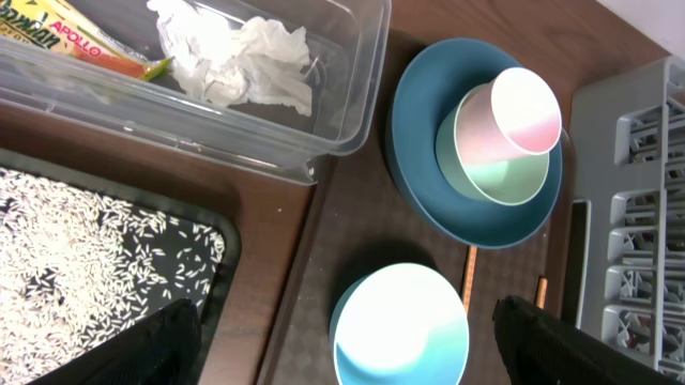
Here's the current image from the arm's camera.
Question: How broad is the pink cup?
Options: 5 centimetres | 9 centimetres | 23 centimetres | 14 centimetres
Answer: 9 centimetres

Question: Please estimate how far the pale green bowl located at (505, 182) lies from the brown serving tray located at (367, 233).
Options: 7 centimetres | 15 centimetres
Answer: 15 centimetres

